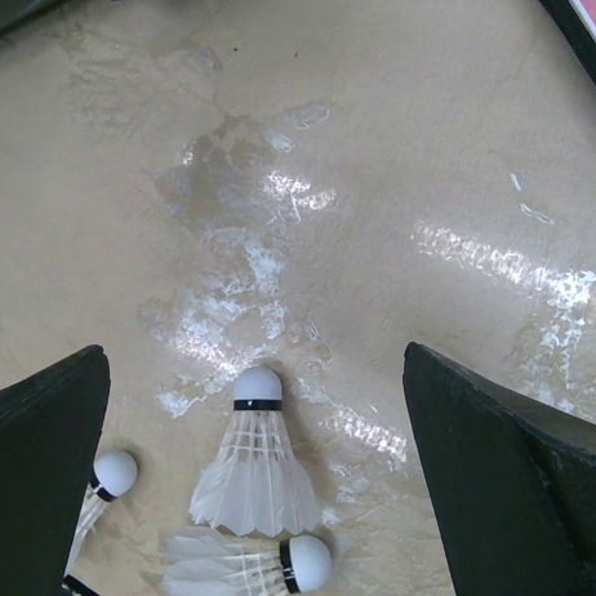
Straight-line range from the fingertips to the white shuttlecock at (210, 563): 0.162 m.
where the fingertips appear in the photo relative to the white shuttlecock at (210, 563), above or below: Above.
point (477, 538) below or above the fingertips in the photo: Below.
